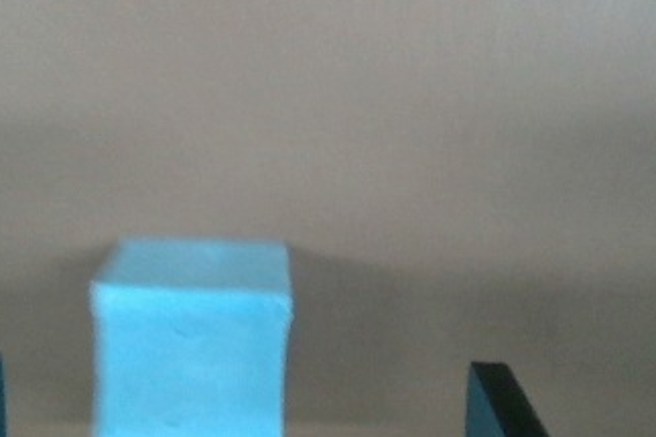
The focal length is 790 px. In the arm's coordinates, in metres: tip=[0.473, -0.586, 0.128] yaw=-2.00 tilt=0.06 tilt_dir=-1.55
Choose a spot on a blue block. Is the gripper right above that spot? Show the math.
Blue block: pixel (189, 358)
Going straight down, the gripper lands at: (240, 298)
Gap right in the picture ~ -0.015 m
Gap up in the picture ~ -0.017 m
Picture right, in the arm's axes = (cos(yaw), sin(yaw)) = (cos(-2.00), sin(-2.00)) = (-0.416, -0.909)
Picture up, in the arm's axes = (-sin(yaw), cos(yaw)) = (0.909, -0.416)
Move = gap right * picture right + gap up * picture up = -0.015 * (-0.416, -0.909) + (-0.017) * (0.909, -0.416) = (-0.009, 0.021) m
New position = tip + move = (0.473, -0.586) + (-0.009, 0.021) = (0.464, -0.565) m
Distance to move = sqrt((-0.009)**2 + 0.021**2) = 0.023 m
Lined up (within 0.02 m)? 0.023 >= 0.02, so no
